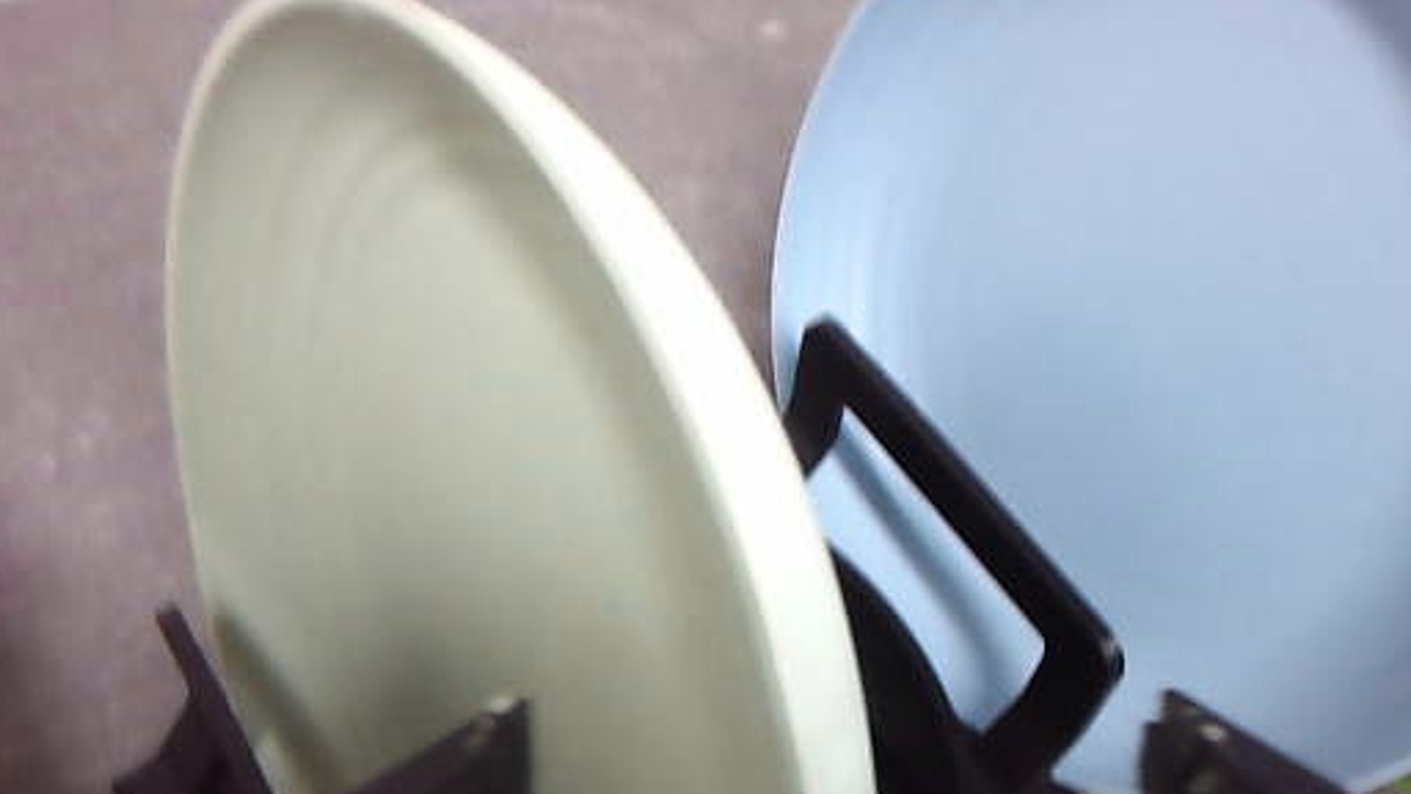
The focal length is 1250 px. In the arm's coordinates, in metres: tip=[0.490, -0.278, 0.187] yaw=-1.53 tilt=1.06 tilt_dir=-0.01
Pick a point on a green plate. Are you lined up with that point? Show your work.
Green plate: pixel (502, 538)
Going straight down, the gripper lands at: (839, 747)
Offset right in the image ≈ -0.053 m
Offset up in the image ≈ 0.068 m
Image right, in the arm's axes = (cos(yaw), sin(yaw)) = (cos(-1.53), sin(-1.53)) = (0.041, -0.999)
Image up, in the arm's axes = (-sin(yaw), cos(yaw)) = (0.999, 0.041)
Move = offset right * image right + offset up * image up = -0.053 * (0.041, -0.999) + 0.068 * (0.999, 0.041) = (0.066, 0.056) m
Goal = tip + move = (0.490, -0.278) + (0.066, 0.056) = (0.556, -0.222) m
Length of the move = sqrt(0.066^2 + 0.056^2) = 0.087 m
Lined up (within 0.02 m)? 0.087 >= 0.02, so no
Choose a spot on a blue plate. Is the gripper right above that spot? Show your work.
Blue plate: pixel (1238, 274)
Going straight down, the gripper lands at: (839, 747)
Offset right in the image ≈ 0.091 m
Offset up in the image ≈ 0.141 m
Image right, in the arm's axes = (cos(yaw), sin(yaw)) = (cos(-1.53), sin(-1.53)) = (0.041, -0.999)
Image up, in the arm's axes = (-sin(yaw), cos(yaw)) = (0.999, 0.041)
Move = offset right * image right + offset up * image up = 0.091 * (0.041, -0.999) + 0.141 * (0.999, 0.041) = (0.145, -0.085) m
Goal = tip + move = (0.490, -0.278) + (0.145, -0.085) = (0.635, -0.363) m
Length of the move = sqrt(0.145^2 + (-0.085)^2) = 0.168 m
Lined up (within 0.02 m)? 0.168 >= 0.02, so no
